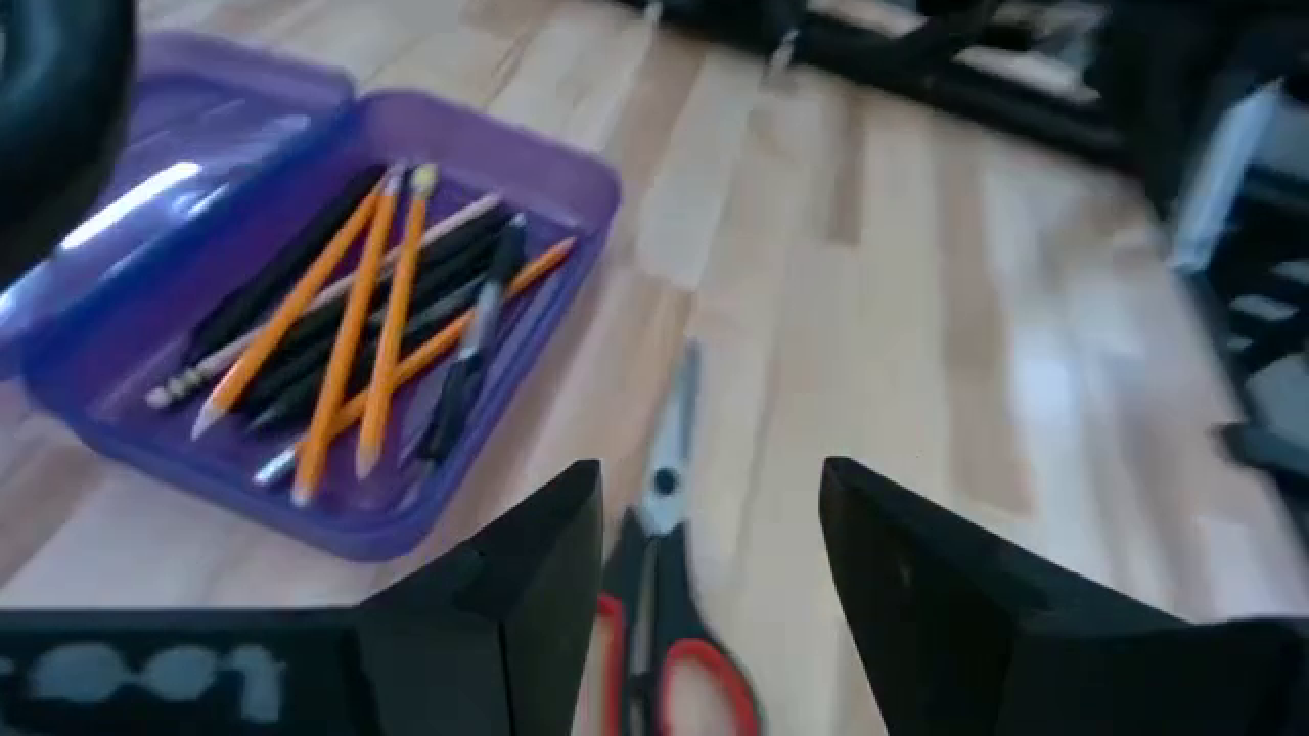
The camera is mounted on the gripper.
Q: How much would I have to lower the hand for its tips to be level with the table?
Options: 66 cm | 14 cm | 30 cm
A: 14 cm
